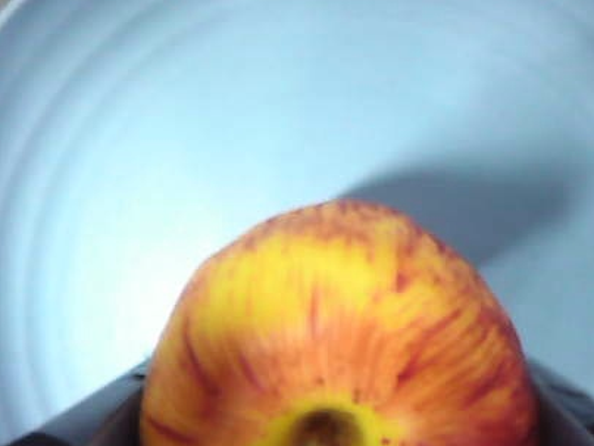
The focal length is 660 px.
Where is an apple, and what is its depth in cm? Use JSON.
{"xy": [338, 392], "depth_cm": 9.1}
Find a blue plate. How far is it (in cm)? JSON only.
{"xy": [469, 61], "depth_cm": 15.0}
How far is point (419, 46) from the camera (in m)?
0.150
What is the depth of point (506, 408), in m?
0.096
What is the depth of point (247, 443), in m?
0.093
